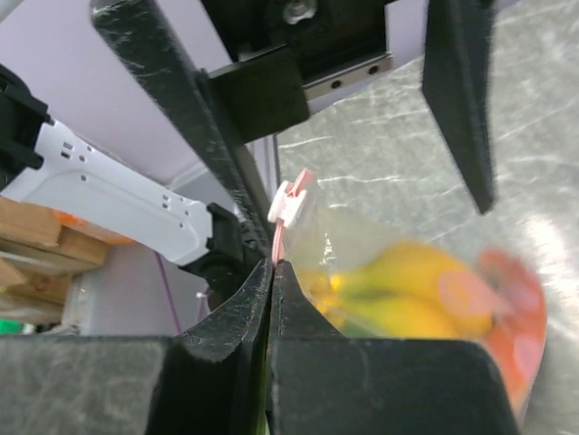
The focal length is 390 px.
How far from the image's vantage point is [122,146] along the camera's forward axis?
2.372 ft

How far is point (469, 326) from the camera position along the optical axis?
0.20 m

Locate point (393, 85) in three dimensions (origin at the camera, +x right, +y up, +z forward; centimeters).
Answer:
(15.6, 19.8, 57.9)

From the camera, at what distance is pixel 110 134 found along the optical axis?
0.69 m

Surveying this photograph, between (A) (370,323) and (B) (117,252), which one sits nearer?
(A) (370,323)

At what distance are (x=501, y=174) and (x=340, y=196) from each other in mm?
204

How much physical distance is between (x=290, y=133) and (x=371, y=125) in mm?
155

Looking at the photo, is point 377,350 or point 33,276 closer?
point 377,350

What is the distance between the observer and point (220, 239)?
0.45 metres

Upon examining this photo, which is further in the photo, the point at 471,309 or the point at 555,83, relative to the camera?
the point at 555,83

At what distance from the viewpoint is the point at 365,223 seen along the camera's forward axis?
1.607ft

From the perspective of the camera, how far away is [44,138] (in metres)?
0.31

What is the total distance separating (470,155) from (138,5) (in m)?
0.13

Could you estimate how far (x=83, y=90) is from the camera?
611mm

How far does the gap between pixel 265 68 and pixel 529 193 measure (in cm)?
35.8

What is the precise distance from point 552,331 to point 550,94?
268 millimetres

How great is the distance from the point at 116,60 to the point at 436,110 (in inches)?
21.52

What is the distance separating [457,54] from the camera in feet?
0.46

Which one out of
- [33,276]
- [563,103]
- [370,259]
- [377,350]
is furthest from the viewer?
[33,276]

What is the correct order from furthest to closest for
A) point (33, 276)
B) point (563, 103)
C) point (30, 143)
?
point (33, 276) → point (563, 103) → point (30, 143)

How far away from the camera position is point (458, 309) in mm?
205

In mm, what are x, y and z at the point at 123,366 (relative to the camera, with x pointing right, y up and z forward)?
(-14, -13, 32)

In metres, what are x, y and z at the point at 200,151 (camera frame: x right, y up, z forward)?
(-0.036, 0.027, 0.155)
